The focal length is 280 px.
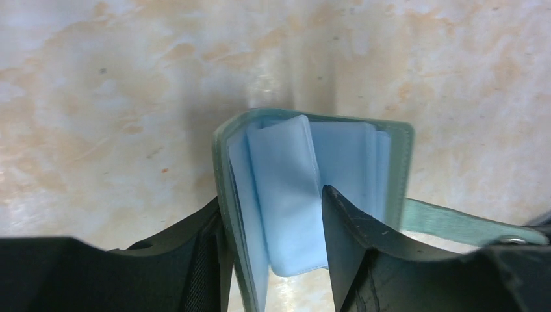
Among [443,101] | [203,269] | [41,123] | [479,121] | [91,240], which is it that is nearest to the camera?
[203,269]

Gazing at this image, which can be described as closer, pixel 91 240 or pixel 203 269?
pixel 203 269

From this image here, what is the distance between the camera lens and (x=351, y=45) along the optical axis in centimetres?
17.9

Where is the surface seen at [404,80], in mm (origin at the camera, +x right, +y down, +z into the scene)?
(92, -56, 207)

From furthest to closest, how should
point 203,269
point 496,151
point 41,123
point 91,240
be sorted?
point 496,151, point 91,240, point 41,123, point 203,269

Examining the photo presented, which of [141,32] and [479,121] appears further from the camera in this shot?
[479,121]

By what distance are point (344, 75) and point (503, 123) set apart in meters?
0.21

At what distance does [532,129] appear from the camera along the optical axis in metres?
0.31

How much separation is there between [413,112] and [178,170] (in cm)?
17.9

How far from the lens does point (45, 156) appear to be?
127 mm

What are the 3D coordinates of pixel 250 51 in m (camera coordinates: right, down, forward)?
(-0.016, -0.057, 0.153)

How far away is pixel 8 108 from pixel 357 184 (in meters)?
0.16

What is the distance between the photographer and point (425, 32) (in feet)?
0.66

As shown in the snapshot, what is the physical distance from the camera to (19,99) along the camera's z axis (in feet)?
0.39

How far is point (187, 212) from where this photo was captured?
164 mm

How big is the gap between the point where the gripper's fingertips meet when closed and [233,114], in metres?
0.05

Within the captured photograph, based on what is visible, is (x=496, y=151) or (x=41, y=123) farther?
(x=496, y=151)

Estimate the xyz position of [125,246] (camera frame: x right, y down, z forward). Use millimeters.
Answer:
(-86, 50, 154)

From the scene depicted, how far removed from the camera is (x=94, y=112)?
13.0cm

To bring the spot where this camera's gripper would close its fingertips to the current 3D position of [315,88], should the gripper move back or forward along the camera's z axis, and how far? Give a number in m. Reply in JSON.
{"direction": "forward", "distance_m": 0.028}

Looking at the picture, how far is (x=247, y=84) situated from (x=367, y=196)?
8.8 cm

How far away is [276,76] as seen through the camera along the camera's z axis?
0.16 meters

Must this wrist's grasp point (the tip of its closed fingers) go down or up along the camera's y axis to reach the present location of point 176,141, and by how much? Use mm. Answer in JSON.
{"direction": "up", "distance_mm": 27}

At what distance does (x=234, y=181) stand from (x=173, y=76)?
0.07 metres

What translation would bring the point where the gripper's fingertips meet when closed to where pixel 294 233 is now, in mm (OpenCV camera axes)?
(8, 22, 1)

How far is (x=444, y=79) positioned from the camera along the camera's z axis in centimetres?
22.5

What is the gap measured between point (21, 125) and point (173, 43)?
0.245 feet
